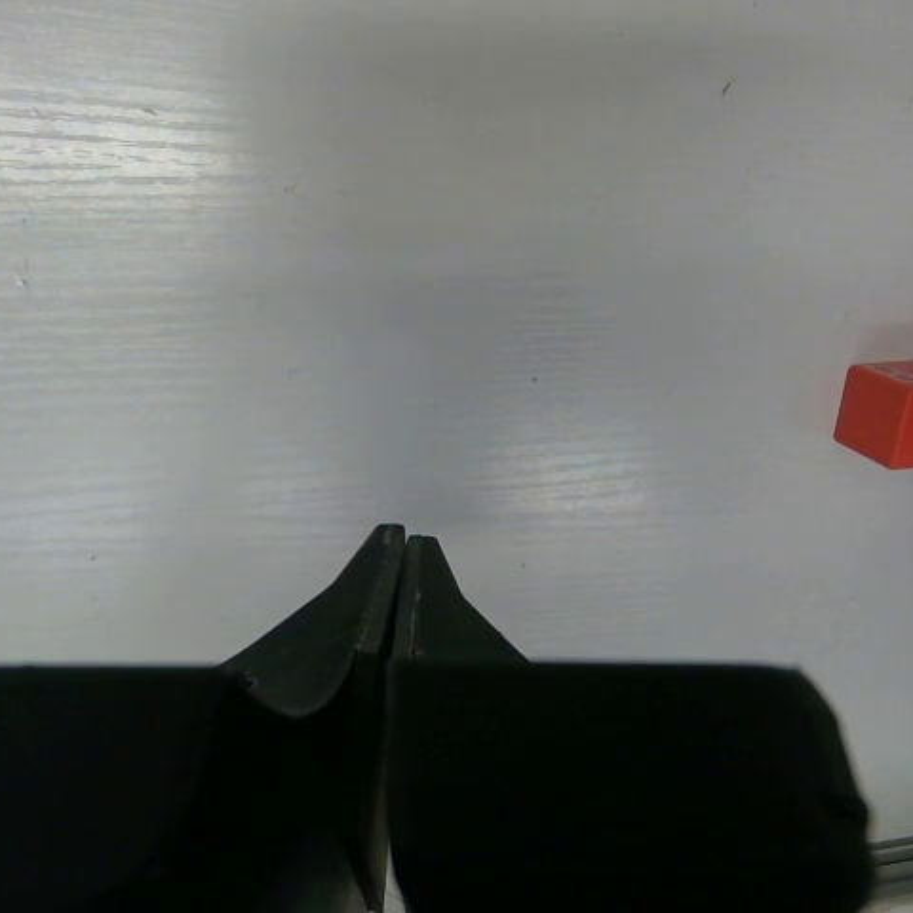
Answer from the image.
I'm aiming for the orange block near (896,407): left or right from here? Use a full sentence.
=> To bring the tool in line with the orange block near (896,407), nudge it right.
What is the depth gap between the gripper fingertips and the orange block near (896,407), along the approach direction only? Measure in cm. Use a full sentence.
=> Moving straight along its axis, the tool tip reaches the level of the orange block near (896,407) after 9.4 cm.
